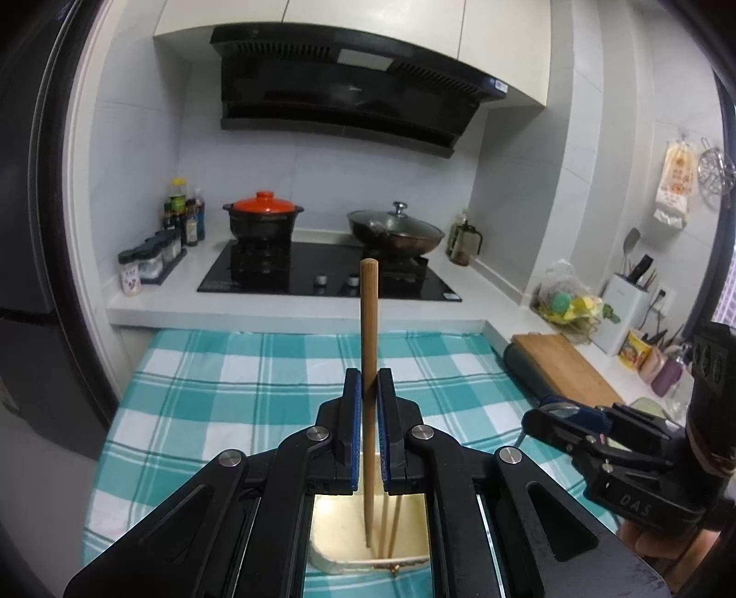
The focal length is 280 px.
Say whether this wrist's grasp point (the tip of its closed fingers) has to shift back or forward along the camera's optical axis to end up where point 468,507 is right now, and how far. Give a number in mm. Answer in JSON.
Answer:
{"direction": "back", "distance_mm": 83}

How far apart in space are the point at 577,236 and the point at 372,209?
811mm

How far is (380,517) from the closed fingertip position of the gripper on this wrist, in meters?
0.281

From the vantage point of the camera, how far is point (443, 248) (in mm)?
1264

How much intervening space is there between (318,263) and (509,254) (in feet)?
2.234

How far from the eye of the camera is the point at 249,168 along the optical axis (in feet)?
3.001

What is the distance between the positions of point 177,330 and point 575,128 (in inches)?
50.32

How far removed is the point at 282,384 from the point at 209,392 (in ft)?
0.465

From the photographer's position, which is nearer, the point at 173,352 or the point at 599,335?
the point at 173,352

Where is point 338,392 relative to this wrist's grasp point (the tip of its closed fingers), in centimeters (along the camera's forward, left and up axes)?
(38.0, 5.1, -12.9)

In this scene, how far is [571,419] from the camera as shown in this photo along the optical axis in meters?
0.120

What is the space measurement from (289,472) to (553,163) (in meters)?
1.014

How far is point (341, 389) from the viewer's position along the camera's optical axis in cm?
51.9

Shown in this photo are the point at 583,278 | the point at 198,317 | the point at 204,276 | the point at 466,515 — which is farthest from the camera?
the point at 583,278

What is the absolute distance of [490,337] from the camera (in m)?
0.723

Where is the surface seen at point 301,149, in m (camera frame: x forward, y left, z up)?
(0.927, 0.241, 0.578)

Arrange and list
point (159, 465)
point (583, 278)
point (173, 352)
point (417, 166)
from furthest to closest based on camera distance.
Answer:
point (417, 166), point (583, 278), point (173, 352), point (159, 465)

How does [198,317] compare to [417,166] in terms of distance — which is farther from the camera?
[417,166]

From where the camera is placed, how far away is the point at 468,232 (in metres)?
1.095

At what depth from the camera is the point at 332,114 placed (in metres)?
0.803

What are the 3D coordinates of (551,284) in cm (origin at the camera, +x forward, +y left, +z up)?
(79.9, -61.9, 6.9)

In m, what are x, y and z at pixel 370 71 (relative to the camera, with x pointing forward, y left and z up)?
(0.658, -0.016, 0.721)

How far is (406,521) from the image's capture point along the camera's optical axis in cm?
28.6

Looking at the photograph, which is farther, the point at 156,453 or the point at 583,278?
the point at 583,278

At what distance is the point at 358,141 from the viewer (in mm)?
957

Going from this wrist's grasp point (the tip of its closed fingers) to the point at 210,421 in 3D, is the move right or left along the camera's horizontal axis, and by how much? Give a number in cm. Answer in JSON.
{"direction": "left", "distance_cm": 25.5}

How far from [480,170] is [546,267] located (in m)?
0.531
